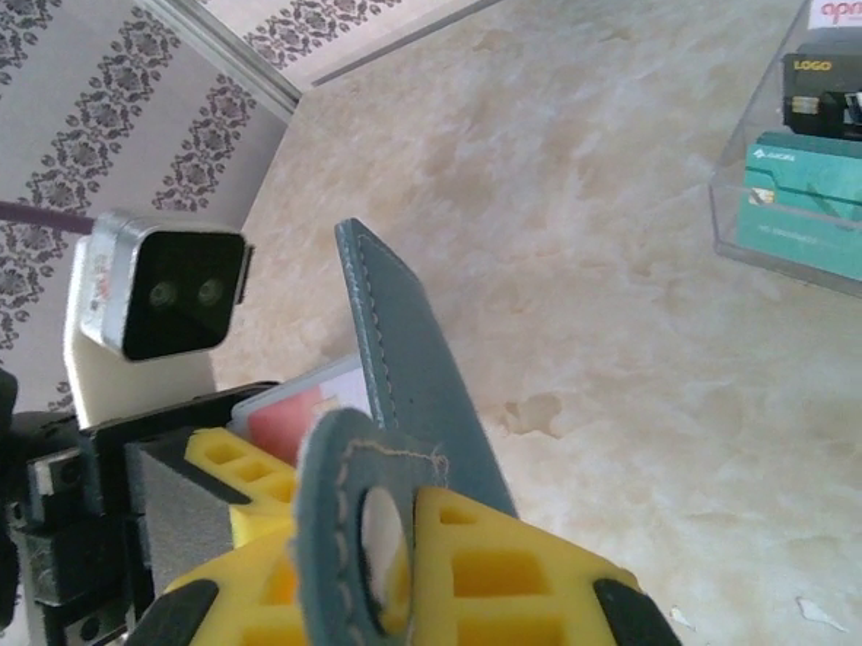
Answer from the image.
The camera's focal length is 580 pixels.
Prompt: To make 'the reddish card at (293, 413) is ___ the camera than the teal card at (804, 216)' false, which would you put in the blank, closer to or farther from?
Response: farther from

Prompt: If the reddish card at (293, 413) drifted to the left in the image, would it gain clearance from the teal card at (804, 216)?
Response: yes

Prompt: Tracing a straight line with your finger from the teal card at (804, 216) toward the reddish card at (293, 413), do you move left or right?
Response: left

